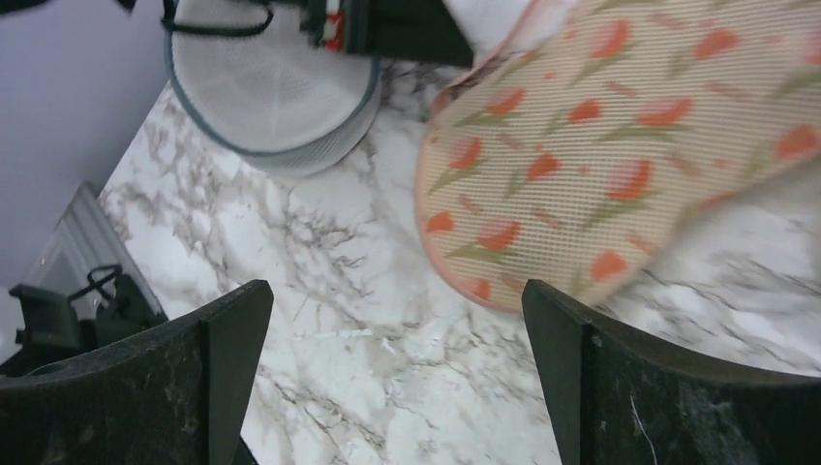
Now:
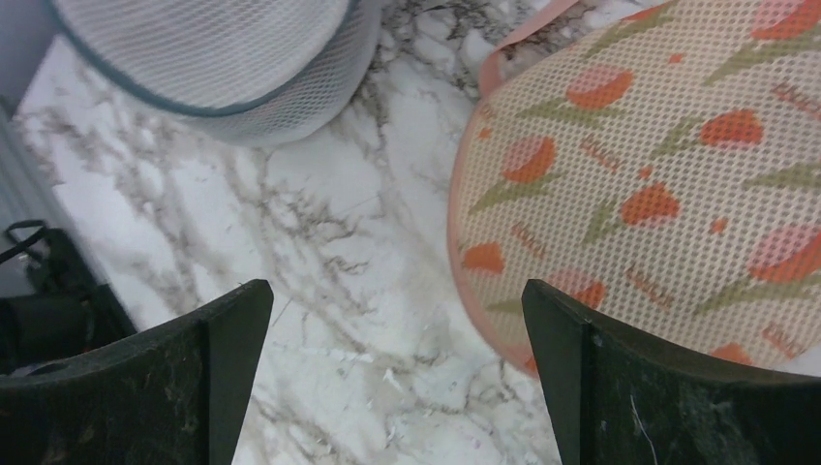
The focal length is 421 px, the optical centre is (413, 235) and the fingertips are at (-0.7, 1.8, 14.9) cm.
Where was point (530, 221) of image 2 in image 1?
[468, 192]
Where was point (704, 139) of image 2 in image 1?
[570, 121]
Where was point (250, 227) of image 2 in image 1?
[276, 245]
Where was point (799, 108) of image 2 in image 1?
[622, 93]
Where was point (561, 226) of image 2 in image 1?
[488, 191]
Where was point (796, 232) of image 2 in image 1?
[631, 165]
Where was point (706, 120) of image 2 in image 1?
[570, 109]
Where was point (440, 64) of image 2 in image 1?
[409, 109]
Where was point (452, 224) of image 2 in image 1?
[418, 206]
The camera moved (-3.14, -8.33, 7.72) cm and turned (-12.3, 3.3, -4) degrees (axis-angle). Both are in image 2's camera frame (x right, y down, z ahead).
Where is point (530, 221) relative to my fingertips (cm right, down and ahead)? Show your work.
In image 1: (468, 192)
Lens distortion: small
With the camera's turn undone = (468, 192) rotated by (12.3, -3.3, 4) degrees = (452, 101)
Disparity in y = 101 - 221 = -120 px
Pixels from centre = 101 - 235 = -134 px
Depth = (focal length * move down - pixels from centre * move ahead) / disparity = (421 * (-8.33) - (-134) * 7.72) / (-120) = (-3506.93 - (-1034.48)) / (-120) = -2472.45 / (-120) = 20.6 cm
Right of the camera = (x - centre x) * depth / focal length = (530 - 413) * 20.6 / 421 = 5.7 cm
Down from the camera = (y - centre y) * depth / focal length = (221 - 235) * 20.6 / 421 = -0.7 cm
Offset = (right, down, depth) - fingertips = (5.7, -0.7, 20.6) - (-0.7, 1.8, 14.9) = (6.4, -2.5, 5.7) cm
Would closing now pinch that exact spot? no
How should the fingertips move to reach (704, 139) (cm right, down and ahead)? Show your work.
In image 1: (570, 121)
Lens distortion: small
With the camera's turn undone = (570, 121) rotated by (12.3, -3.3, 4) degrees = (566, 32)
Disparity in x = 566 - 704 = -138 px
Pixels from centre = 566 - 413 = 153 px
Depth = (focal length * move right - pixels from centre * move ahead) / disparity = (421 * (-3.14) - 153 * 7.72) / (-138) = (-1321.94 - 1181.16) / (-138) = -2503.1 / (-138) = 18.1 cm
Right of the camera ≈ 12.7 cm
Down from the camera ≈ -4.2 cm
Offset = (right, down, depth) - fingertips = (12.7, -4.2, 18.1) - (-0.7, 1.8, 14.9) = (13.4, -6.0, 3.2) cm
Would closing now pinch that exact spot? no
